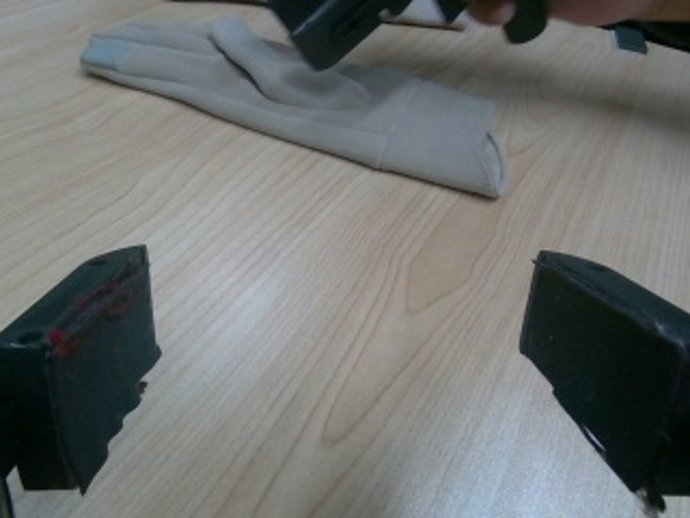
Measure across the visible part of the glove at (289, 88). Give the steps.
True span ≈ 23.7 cm
Edge pixels: (111, 29), (502, 159)
Apparent span = √((502 - 111)² + (159 - 29)²) = 412 px
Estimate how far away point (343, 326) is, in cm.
16.6
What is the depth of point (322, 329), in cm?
16.4
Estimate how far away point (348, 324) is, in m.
0.17
